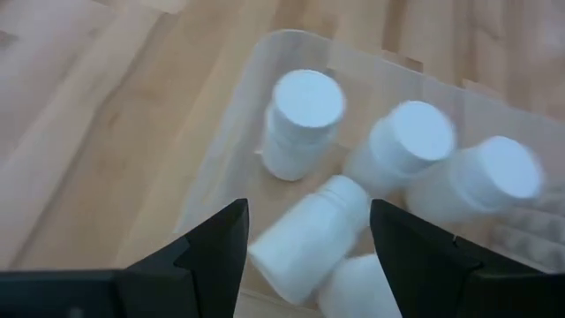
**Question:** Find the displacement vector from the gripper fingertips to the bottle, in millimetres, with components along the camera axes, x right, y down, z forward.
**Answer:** [0, 24, 40]

